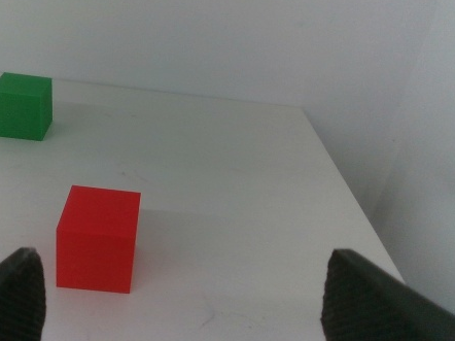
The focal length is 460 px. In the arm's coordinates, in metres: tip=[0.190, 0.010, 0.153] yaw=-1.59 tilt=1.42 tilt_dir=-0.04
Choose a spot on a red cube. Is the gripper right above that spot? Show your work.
Red cube: at (99, 239)
Where the gripper would land: below the picture
Gap right in the picture ≈ -0.032 m
Gap up in the picture ≈ 0.145 m
Picture right, in the arm's axes = (cos(yaw), sin(yaw)) = (cos(-1.59), sin(-1.59)) = (-0.019, -1.000)
Picture up, in the arm's axes = (-sin(yaw), cos(yaw)) = (1.000, -0.019)
Move = gap right · picture right + gap up · picture up = -0.032 · (-0.019, -1.000) + 0.145 · (1.000, -0.019) = (0.146, 0.029) m
Target = tip + move = (0.190, 0.010) + (0.146, 0.029) = (0.336, 0.039) m
Distance to move = √(0.146² + 0.029²) = 0.149 m
Lined up (within 0.02 m)? 0.149 ≥ 0.02, so no
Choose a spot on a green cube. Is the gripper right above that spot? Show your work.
Green cube: at (21, 104)
Where the gripper would land: below the picture
Gap right in the picture ≈ -0.135 m
Gap up in the picture ≈ 0.348 m
Picture right, in the arm's axes = (cos(yaw), sin(yaw)) = (cos(-1.59), sin(-1.59)) = (-0.019, -1.000)
Picture up, in the arm's axes = (-sin(yaw), cos(yaw)) = (1.000, -0.019)
Move = gap right · picture right + gap up · picture up = -0.135 · (-0.019, -1.000) + 0.348 · (1.000, -0.019) = (0.351, 0.128) m
Target = tip + move = (0.190, 0.010) + (0.351, 0.128) = (0.541, 0.138) m
Distance to move = √(0.351² + 0.128²) = 0.374 m
Lined up (within 0.02 m)? 0.374 ≥ 0.02, so no
